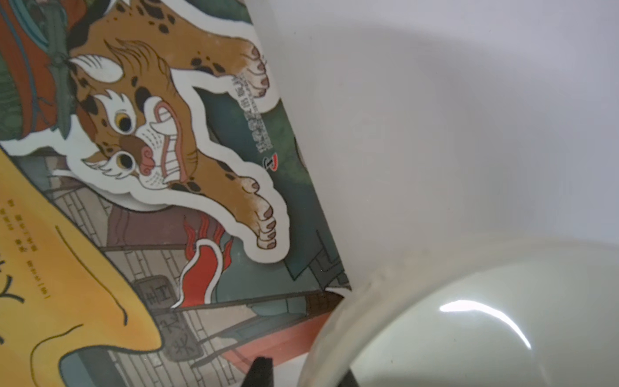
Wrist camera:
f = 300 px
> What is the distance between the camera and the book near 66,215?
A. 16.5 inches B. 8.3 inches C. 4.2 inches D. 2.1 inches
C.
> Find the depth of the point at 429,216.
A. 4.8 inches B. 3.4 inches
A.
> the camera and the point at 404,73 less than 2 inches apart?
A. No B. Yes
A.
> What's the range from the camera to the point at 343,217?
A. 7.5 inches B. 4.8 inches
B.
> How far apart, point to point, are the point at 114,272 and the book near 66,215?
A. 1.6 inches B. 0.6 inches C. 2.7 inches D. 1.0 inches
D.
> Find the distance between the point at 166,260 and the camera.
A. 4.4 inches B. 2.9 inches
A.
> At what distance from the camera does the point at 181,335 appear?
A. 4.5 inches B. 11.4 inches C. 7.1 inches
A.
